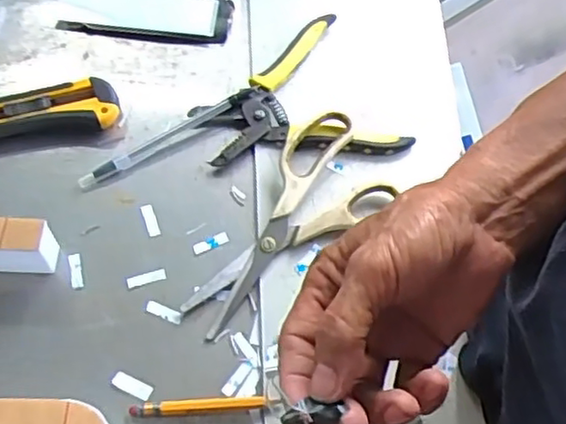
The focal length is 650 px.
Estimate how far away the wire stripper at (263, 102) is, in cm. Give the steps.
Opposite edges: (200, 126), (414, 143)
Physical span ≈ 17.2 cm
Apparent span = sqrt((414 - 200)^2 + (143 - 126)^2) = 215 px
Distance from the camera = focal length * physical span / apparent span = 650 * 17.2 / 215 = 52.0 cm
